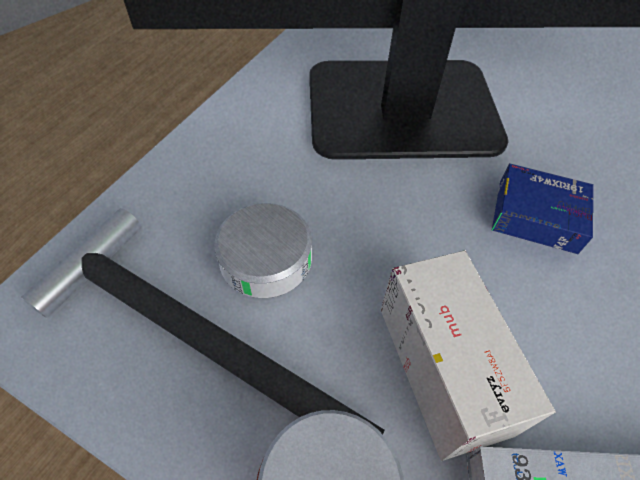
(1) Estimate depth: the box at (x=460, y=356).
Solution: Looking through the camera, the box at (x=460, y=356) is about 30.4 centimeters away.
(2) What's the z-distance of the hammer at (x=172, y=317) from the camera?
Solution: In this image, the depth of the hammer at (x=172, y=317) is roughly 36.6 centimeters.
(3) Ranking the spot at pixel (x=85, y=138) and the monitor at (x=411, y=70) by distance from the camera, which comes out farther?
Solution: From the camera's viewpoint, the farther of the spot at pixel (x=85, y=138) and the monitor at (x=411, y=70) is the spot at pixel (x=85, y=138).
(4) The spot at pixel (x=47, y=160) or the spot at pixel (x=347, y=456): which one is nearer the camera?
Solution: Between the spot at pixel (x=347, y=456) and the spot at pixel (x=47, y=160), the nearer to the camera turns out to be the spot at pixel (x=347, y=456).
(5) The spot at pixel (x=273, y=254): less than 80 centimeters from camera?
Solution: yes
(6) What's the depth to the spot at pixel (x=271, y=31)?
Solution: From the lens, the spot at pixel (x=271, y=31) is about 232.3 centimeters away.
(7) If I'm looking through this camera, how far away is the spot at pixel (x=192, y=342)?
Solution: The camera sees the spot at pixel (x=192, y=342) at a depth of 36.0 centimeters.
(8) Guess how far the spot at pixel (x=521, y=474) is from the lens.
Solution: Seen from the camera, the spot at pixel (x=521, y=474) lies at a depth of 29.8 centimeters.
